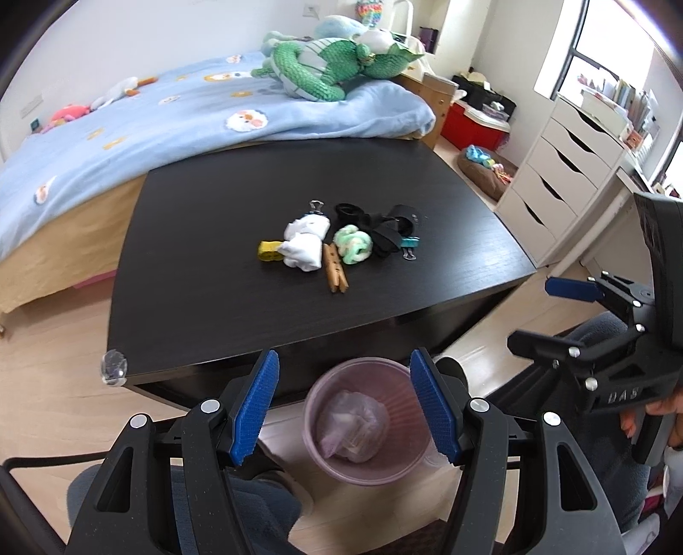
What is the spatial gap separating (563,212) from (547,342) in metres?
1.005

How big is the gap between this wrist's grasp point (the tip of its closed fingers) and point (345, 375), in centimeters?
33.7

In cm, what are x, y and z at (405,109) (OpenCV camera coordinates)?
(13.3, -39.7, 47.1)

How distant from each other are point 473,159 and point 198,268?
4.716ft

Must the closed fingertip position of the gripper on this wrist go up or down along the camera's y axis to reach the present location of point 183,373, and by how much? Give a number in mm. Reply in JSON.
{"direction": "down", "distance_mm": 47}

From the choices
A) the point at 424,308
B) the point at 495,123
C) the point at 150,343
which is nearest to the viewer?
the point at 150,343

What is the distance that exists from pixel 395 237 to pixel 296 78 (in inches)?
16.96

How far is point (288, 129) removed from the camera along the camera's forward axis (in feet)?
1.400

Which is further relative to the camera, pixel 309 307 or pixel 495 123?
pixel 495 123

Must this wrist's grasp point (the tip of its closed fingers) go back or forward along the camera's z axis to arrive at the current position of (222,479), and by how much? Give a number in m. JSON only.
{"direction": "back", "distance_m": 0.083}

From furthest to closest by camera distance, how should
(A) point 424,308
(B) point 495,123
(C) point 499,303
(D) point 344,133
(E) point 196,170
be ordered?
1. (B) point 495,123
2. (D) point 344,133
3. (C) point 499,303
4. (E) point 196,170
5. (A) point 424,308

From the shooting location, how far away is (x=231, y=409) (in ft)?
0.253

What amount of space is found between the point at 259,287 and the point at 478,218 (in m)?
0.351

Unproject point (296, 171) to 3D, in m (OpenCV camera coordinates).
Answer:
(-0.077, -0.186, 0.382)

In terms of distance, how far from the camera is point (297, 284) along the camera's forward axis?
0.269 meters

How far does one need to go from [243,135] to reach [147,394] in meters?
0.453

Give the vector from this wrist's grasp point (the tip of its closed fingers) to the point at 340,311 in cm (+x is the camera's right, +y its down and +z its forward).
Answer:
(-0.4, -1.4, 12.8)

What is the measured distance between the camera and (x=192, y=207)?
1.028 ft

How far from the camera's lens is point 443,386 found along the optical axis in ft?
0.279

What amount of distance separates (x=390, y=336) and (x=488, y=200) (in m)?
1.120

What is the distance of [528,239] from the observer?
3.083 feet

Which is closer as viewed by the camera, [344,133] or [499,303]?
[499,303]

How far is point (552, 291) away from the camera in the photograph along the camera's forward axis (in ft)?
0.613

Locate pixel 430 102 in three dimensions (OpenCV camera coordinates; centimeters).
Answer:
(19.6, -43.0, 46.9)

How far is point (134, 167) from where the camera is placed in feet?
1.125

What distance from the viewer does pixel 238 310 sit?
0.243 meters

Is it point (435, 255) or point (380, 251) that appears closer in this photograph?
point (380, 251)
